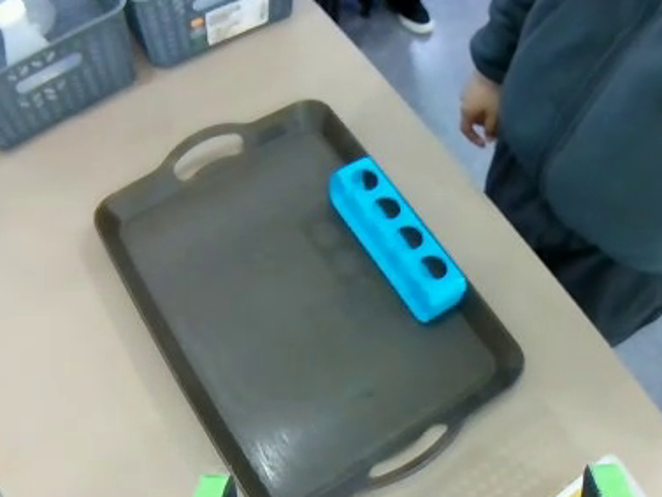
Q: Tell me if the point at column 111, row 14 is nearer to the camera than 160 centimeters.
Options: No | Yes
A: Yes
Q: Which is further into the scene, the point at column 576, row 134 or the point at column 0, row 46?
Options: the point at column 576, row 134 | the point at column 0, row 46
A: the point at column 0, row 46
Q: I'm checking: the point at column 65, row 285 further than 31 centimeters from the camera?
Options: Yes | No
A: Yes
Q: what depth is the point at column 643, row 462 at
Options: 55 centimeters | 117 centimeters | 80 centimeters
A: 55 centimeters
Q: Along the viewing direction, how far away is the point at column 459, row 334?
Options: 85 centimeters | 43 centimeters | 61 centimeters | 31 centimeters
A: 61 centimeters
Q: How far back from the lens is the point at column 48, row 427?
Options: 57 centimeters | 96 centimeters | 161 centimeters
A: 57 centimeters
